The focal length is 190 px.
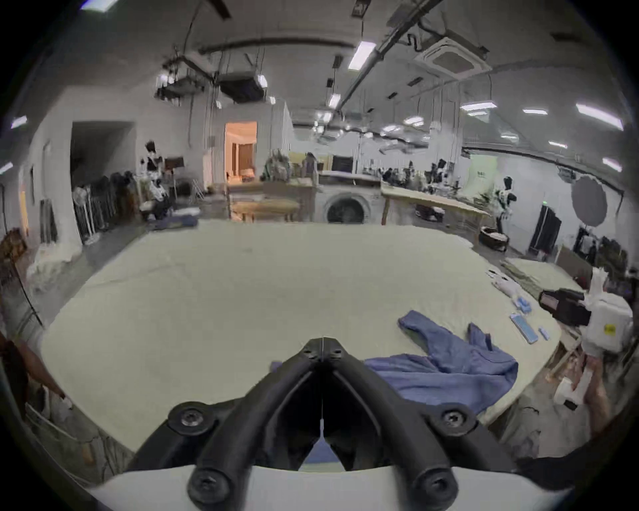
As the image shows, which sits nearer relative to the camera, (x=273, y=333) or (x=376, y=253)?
(x=273, y=333)

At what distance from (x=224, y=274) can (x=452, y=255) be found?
1.093m

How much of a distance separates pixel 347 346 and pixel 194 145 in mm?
6646

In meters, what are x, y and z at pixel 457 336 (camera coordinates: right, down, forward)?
(0.384, 0.225, 0.410)

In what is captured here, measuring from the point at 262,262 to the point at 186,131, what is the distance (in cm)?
652.0

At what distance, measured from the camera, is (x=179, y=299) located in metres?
0.429

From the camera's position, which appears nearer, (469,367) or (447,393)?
(447,393)

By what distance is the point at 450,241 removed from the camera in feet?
3.574

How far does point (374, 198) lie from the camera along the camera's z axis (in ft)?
5.362

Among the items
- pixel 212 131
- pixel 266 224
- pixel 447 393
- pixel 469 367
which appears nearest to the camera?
pixel 447 393

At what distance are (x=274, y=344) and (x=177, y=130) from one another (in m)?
6.605

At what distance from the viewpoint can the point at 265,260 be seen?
0.680 m

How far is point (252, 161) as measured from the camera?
5639mm

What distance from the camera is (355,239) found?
0.962 meters

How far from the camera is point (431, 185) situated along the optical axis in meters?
3.964

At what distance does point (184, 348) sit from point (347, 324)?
1.271 feet

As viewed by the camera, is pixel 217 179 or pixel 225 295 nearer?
pixel 225 295

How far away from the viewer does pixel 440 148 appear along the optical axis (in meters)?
5.066

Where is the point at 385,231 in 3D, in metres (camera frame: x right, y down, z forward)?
(0.412, -0.155, 1.132)

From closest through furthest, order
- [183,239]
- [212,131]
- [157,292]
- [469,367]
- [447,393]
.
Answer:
[447,393] → [469,367] → [157,292] → [183,239] → [212,131]

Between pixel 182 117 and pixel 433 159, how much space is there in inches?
331.99

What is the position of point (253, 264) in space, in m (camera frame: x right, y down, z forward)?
(-0.235, 0.031, 0.641)

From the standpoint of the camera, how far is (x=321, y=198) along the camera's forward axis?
159.4cm
